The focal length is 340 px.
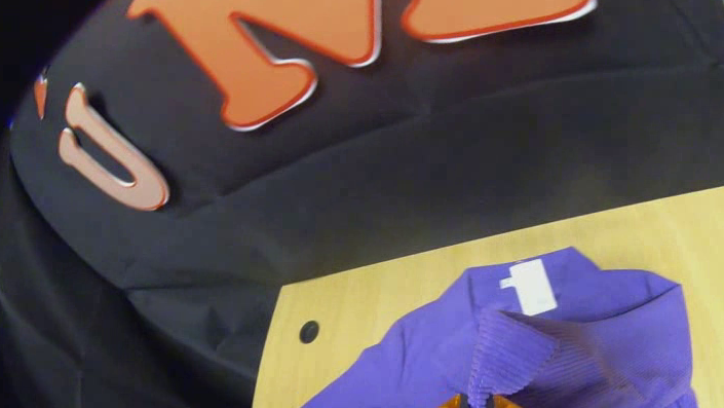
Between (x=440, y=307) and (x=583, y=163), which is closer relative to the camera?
(x=583, y=163)

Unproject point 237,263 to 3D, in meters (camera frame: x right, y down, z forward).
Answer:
(-0.261, 0.121, 0.634)

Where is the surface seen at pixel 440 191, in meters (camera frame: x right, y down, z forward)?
(0.102, -0.019, 0.429)

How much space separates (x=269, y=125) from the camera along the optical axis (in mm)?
343

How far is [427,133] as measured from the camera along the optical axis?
1.120 ft

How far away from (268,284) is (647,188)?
782 mm

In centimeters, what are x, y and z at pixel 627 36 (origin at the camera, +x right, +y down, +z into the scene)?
(21.1, -19.4, 19.0)

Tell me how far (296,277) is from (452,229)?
0.366 meters

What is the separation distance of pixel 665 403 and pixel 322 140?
1.636ft

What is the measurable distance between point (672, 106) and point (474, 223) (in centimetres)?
35.3

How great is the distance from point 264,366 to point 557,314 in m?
0.593

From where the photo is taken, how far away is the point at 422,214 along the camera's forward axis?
479 millimetres

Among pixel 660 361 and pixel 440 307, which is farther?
pixel 440 307

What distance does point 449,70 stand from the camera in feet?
0.886

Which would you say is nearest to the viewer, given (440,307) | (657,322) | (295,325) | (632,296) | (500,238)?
(657,322)

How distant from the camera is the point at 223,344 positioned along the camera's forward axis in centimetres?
69.1

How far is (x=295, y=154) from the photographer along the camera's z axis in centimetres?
38.3

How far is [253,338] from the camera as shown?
747 mm

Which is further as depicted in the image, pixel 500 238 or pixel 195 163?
pixel 500 238

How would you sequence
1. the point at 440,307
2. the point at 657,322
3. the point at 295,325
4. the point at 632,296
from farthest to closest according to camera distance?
1. the point at 295,325
2. the point at 440,307
3. the point at 632,296
4. the point at 657,322

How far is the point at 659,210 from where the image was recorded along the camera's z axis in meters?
0.381

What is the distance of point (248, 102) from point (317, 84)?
0.078 m

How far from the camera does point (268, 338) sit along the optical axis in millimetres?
672
